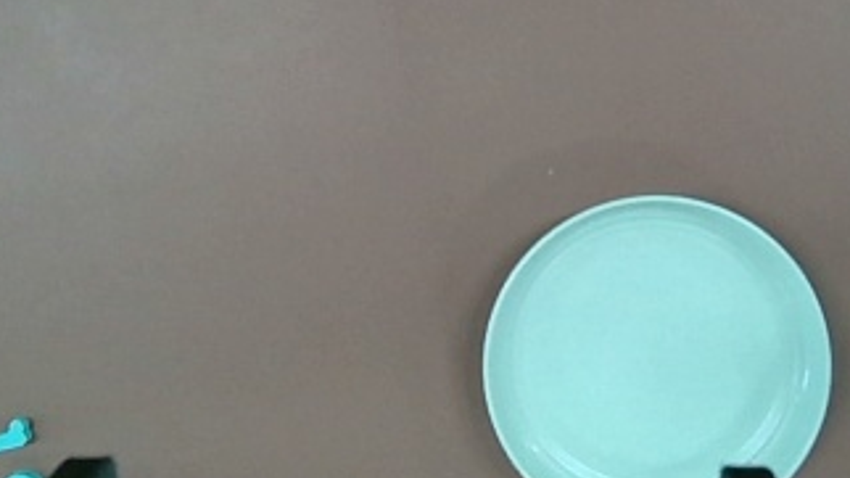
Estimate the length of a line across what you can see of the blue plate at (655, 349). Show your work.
Real size ~ 19.9 cm
Opposite edges: (510, 459), (799, 269)
Apparent size = sqrt((799 - 510)**2 + (459 - 269)**2) = 346 px
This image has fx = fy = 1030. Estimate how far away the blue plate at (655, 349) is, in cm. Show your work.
Depth = focal length * real size / apparent size = 1030 * 19.9 / 346 = 59.2 cm
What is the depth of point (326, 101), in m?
0.60
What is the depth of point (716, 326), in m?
0.60
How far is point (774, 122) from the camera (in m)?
0.60
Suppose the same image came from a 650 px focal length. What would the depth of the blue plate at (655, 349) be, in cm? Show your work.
Depth = focal length * real size / apparent size = 650 * 19.9 / 346 = 37.4 cm
